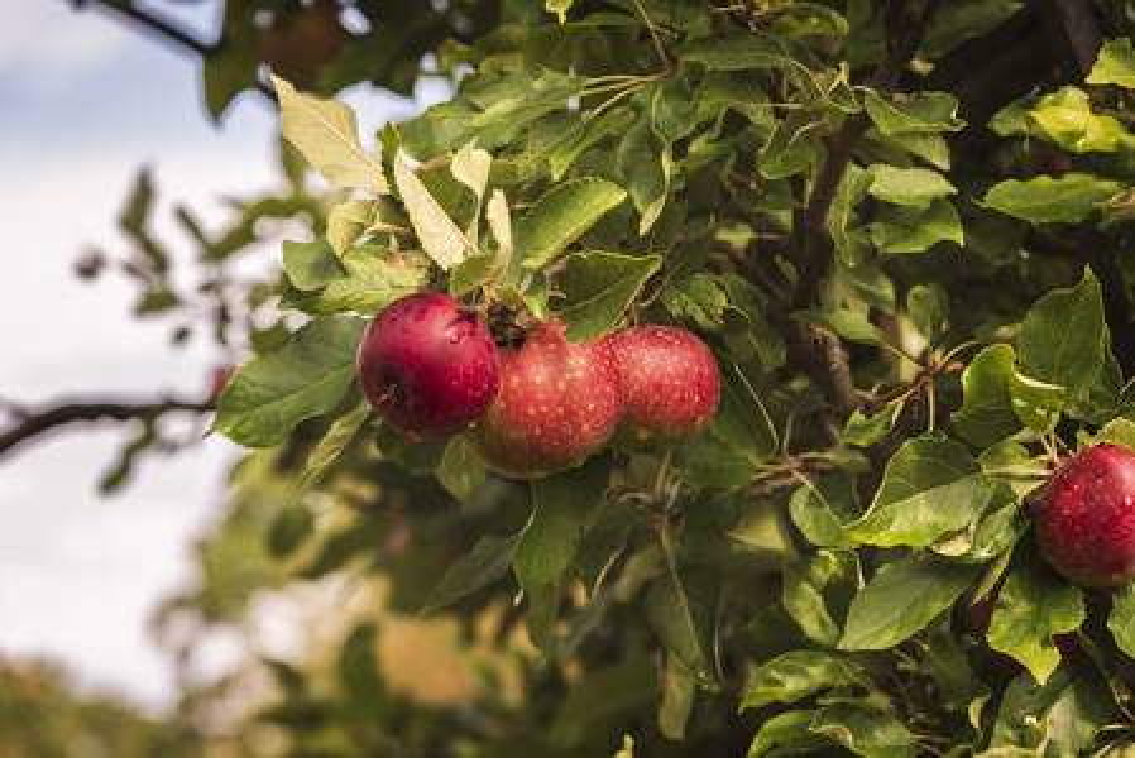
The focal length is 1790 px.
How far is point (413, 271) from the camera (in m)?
0.774
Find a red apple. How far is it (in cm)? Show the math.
Pixel: (549, 405)
Edges: (496, 471), (602, 342)
Apparent size = √((602 − 496)² + (471 − 342)²) = 167 px
Physical size ≈ 7.1 cm
Distance from the camera = focal length × physical size / apparent size = 1790 × 7.1 / 167 = 76.1 cm
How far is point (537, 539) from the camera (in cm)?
82.8
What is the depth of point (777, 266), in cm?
93.9
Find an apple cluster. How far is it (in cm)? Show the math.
Pixel: (534, 385)
Edges: (360, 367), (716, 405)
Apparent size = √((716 − 360)² + (405 − 367)²) = 358 px
Physical size ≈ 15.2 cm
Distance from the camera = focal length × physical size / apparent size = 1790 × 15.2 / 358 = 76.0 cm
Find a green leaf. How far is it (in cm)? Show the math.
Pixel: (489, 109)
Edges: (403, 142), (580, 77)
Apparent size = √((580 − 403)² + (142 − 77)²) = 189 px
Physical size ≈ 8.9 cm
Distance from the camera = focal length × physical size / apparent size = 1790 × 8.9 / 189 = 84.3 cm
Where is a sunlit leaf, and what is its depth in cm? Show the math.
Pixel: (289, 382)
Edges: (221, 433), (365, 324)
Apparent size = √((365 − 221)² + (433 − 324)²) = 181 px
Physical size ≈ 8.0 cm
Distance from the camera = focal length × physical size / apparent size = 1790 × 8.0 / 181 = 79.1 cm
